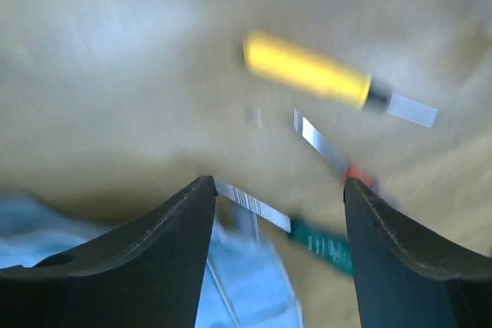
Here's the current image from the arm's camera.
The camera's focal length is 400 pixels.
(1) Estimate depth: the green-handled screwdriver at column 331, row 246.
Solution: 289 mm
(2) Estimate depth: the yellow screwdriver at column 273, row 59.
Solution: 237 mm
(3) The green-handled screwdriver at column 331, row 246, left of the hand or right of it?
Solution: right
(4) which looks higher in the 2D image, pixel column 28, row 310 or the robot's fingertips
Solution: the robot's fingertips
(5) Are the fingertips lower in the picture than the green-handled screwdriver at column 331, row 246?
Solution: no
